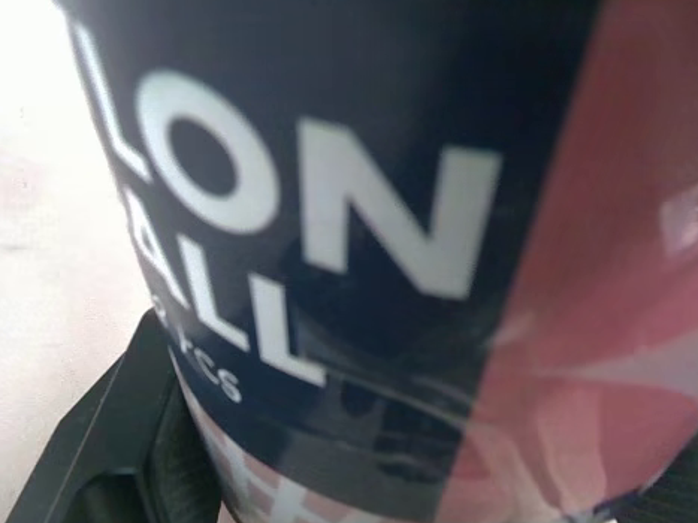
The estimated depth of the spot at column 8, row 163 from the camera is 167 millimeters.
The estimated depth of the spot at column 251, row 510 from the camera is 65 millimeters.
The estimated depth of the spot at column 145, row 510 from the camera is 60 millimeters.
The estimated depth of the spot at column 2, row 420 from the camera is 109 millimeters.
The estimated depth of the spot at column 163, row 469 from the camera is 61 millimeters.
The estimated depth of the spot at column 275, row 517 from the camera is 63 millimeters.
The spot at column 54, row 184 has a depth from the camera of 162 millimeters.
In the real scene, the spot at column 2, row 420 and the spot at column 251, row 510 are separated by 70 millimeters, point to point.
